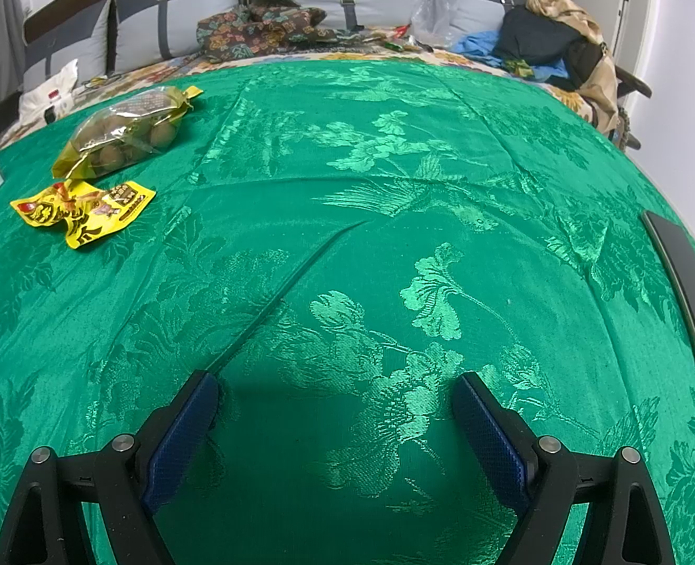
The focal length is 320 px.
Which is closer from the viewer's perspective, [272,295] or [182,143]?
[272,295]

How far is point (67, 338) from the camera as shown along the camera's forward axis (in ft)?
0.388

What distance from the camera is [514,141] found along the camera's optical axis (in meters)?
0.252

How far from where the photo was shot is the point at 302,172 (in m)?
0.200

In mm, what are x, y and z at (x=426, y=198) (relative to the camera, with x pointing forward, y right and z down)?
(186, 48, -50)

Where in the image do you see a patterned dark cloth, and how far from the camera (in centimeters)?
[256,27], 68.8 centimeters

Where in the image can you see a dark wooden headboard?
(71, 3)

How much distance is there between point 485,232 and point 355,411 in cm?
12.2

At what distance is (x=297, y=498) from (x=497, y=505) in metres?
0.072

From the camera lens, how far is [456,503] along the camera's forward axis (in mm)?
89

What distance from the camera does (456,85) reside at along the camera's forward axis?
0.348 m

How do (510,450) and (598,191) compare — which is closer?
(510,450)

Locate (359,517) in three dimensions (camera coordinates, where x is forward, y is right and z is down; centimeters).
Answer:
(8.7, 0.5, 7.8)

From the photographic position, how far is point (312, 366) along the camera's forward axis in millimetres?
121

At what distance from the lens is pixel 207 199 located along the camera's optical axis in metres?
0.183

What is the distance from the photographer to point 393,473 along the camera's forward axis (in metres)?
0.097

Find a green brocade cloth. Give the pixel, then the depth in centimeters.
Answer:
[387, 202], 18.2 centimeters

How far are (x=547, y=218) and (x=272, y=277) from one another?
0.176m

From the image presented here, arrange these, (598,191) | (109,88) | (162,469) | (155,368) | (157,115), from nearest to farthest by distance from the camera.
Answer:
1. (162,469)
2. (155,368)
3. (157,115)
4. (598,191)
5. (109,88)

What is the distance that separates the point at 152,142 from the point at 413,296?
233mm
